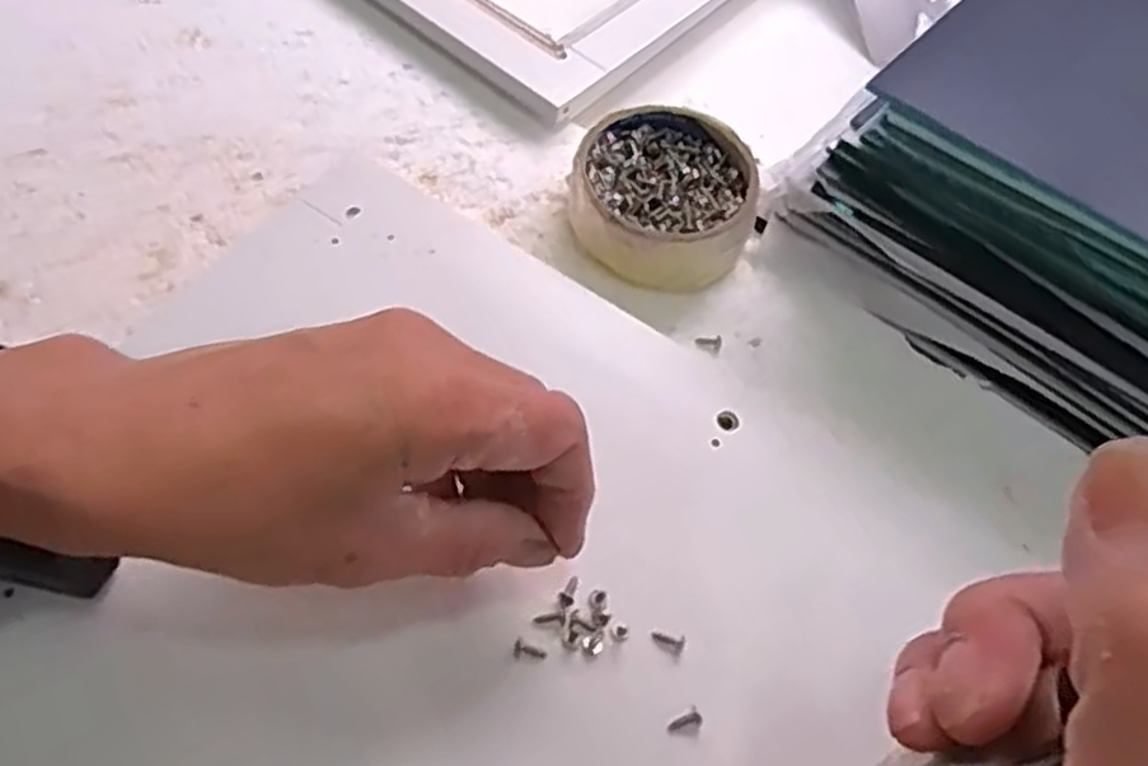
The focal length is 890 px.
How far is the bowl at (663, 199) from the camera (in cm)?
42.2
